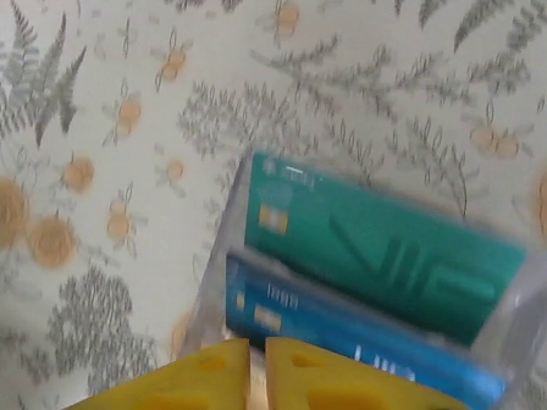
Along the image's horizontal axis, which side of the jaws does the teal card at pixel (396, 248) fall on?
right
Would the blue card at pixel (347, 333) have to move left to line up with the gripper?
yes
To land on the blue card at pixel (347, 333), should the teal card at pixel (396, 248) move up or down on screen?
down
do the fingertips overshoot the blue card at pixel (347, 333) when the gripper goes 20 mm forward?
no
